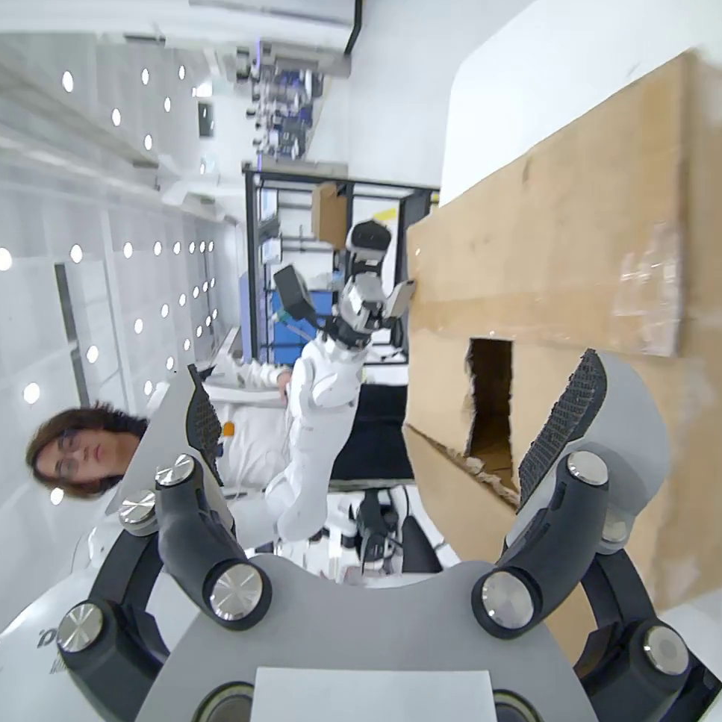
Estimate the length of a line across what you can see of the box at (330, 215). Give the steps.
Physical size ≈ 23.5 cm
Endpoints: (330, 182), (330, 243)
Apparent size = 243 - 182 = 61 px
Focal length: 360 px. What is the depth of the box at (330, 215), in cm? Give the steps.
Depth = focal length * physical size / apparent size = 360 * 23.5 / 61 = 138.7 cm
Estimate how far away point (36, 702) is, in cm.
26.7
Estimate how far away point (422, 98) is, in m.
2.287
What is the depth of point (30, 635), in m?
0.319
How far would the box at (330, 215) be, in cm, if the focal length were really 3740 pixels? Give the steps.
Depth = focal length * physical size / apparent size = 3740 * 23.5 / 61 = 1440.8 cm
